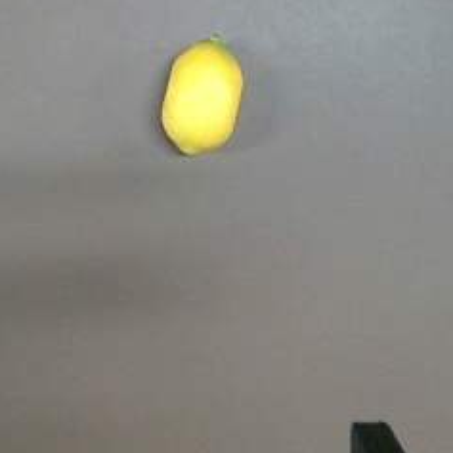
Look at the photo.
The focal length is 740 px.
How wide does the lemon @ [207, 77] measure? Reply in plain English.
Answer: The lemon @ [207, 77] is roughly 5.4 cm across.
